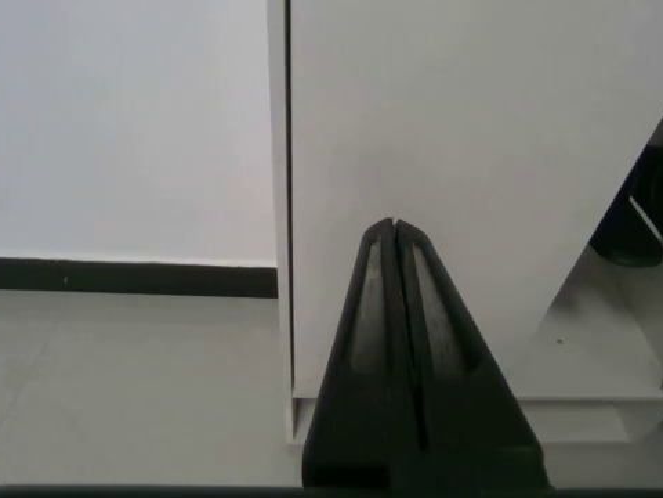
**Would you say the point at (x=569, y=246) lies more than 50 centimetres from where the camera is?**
No

